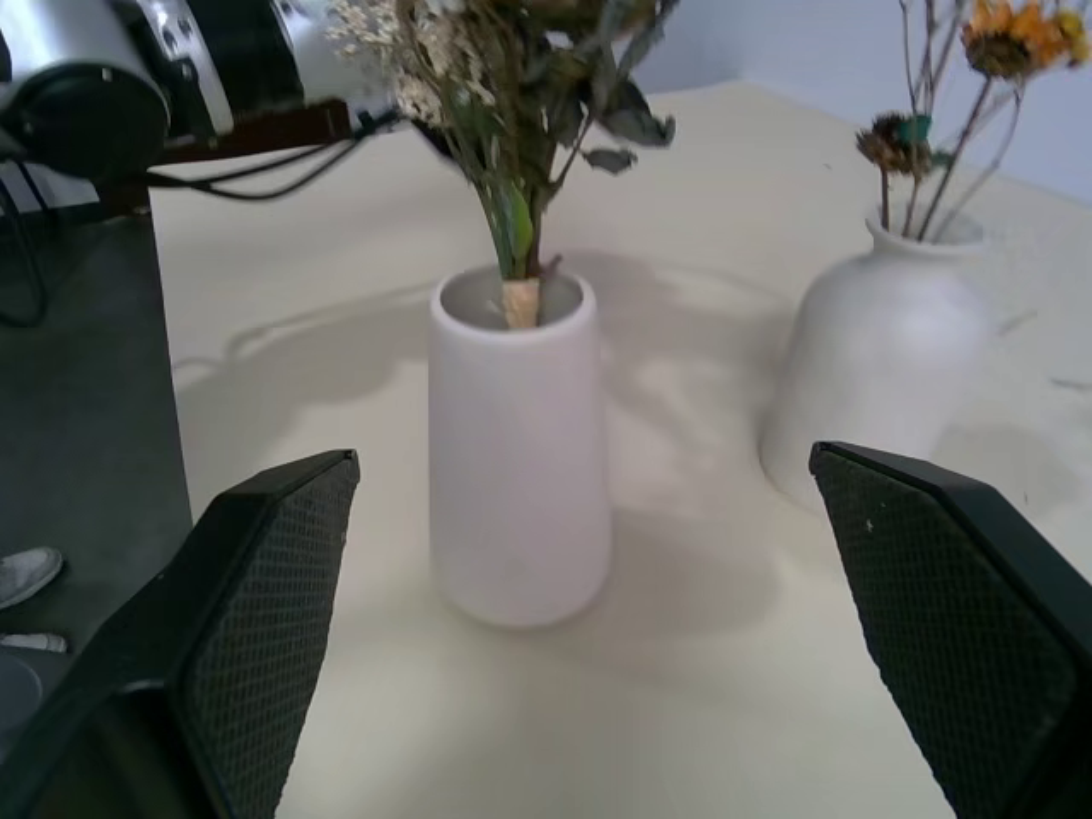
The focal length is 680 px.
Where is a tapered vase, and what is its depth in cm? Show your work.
Location: (516, 459)
Edge pixels: (428, 449), (606, 445)
Size in the image = √((606 - 428)² + (449 - 445)²) = 178 px
Actual size ≈ 6.6 cm
Distance = focal length × actual size / size in the image = 680 × 6.6 / 178 = 25.2 cm
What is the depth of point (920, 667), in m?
0.075
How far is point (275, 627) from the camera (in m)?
0.071
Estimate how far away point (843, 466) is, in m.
0.093
